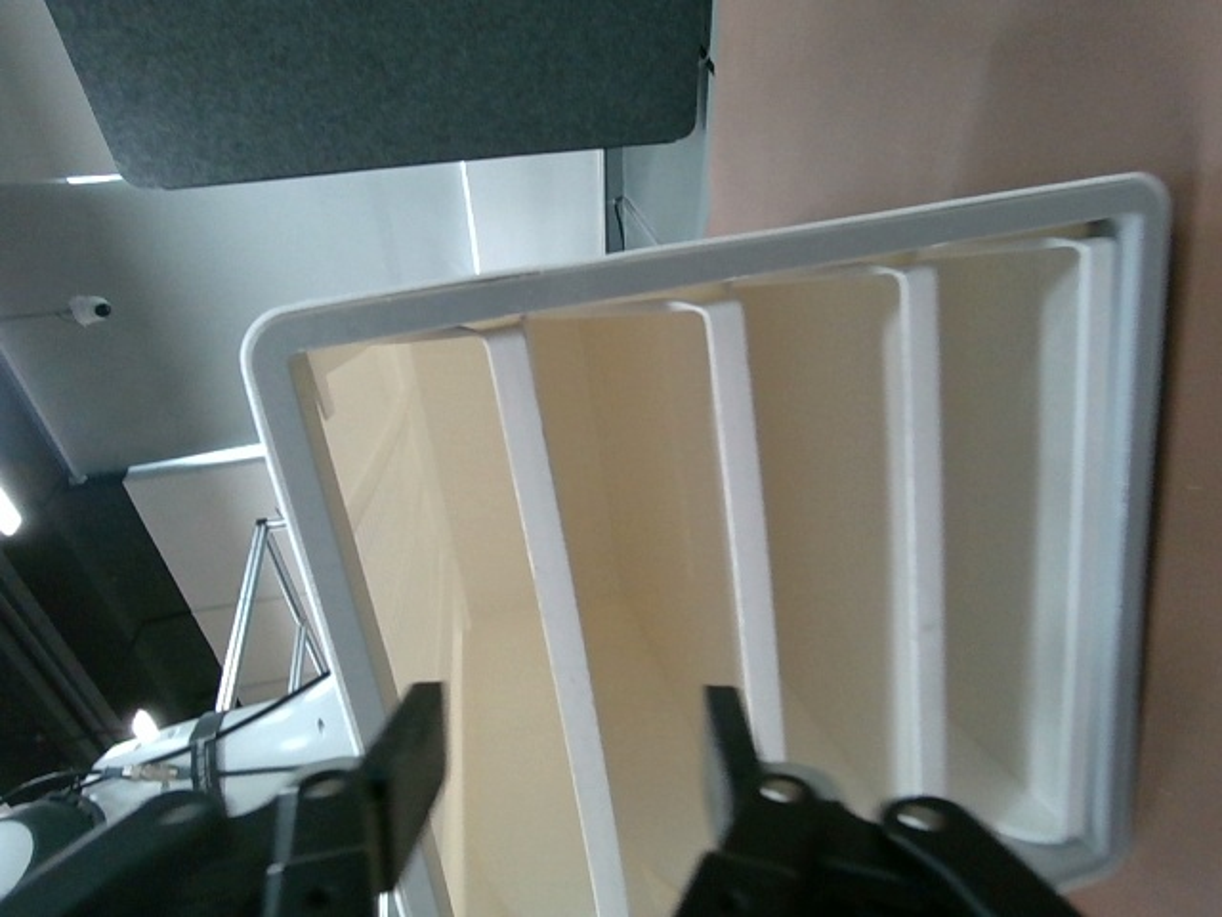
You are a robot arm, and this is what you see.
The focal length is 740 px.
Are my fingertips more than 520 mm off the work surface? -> No.
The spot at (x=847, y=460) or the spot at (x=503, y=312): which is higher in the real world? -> The spot at (x=503, y=312) is higher.
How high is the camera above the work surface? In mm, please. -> It's 239 mm up.
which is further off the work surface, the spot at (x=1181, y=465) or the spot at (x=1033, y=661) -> It's the spot at (x=1033, y=661).
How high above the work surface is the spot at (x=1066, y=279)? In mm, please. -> It's 33 mm up.
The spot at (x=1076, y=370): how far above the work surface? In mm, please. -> It's 28 mm up.
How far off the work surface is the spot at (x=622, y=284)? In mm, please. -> Its height is 192 mm.
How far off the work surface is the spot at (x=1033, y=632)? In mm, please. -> Its height is 28 mm.
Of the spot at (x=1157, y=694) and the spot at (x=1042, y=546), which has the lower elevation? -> It's the spot at (x=1157, y=694).
